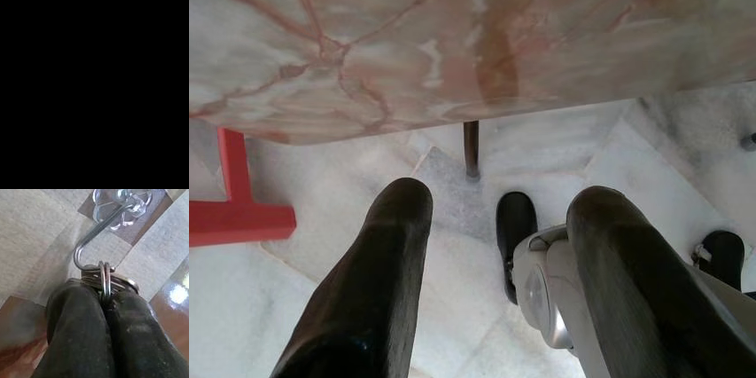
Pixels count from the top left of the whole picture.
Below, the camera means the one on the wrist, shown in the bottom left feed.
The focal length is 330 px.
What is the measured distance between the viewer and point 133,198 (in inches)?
4.28

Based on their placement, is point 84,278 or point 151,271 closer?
point 84,278

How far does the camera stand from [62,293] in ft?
0.34

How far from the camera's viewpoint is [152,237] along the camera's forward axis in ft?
0.42

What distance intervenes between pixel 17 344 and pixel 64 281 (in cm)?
3.0

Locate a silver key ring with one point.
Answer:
(105,276)

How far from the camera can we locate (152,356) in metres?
0.06

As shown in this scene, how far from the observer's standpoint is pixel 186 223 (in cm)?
13.5

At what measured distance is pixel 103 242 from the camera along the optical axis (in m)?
0.11

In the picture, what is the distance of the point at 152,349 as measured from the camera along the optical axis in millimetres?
65

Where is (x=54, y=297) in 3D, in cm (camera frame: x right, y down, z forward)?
(-1.3, 0.4, 10.6)

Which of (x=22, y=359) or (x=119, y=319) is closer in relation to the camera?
(x=119, y=319)

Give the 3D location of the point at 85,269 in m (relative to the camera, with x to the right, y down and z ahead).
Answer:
(-0.003, -0.005, 0.113)

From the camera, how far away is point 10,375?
129 mm

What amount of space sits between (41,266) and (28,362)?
4.8cm

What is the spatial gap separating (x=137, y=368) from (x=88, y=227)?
0.06 m

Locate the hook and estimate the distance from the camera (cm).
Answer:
(78, 255), 10.9 cm

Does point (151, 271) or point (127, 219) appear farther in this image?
point (151, 271)

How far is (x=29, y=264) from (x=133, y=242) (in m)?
0.04
